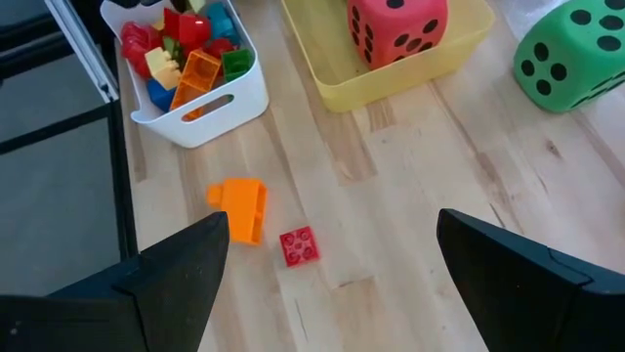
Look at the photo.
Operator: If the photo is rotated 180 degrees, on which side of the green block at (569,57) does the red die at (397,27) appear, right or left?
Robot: Right
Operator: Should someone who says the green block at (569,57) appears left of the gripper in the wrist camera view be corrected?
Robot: Yes
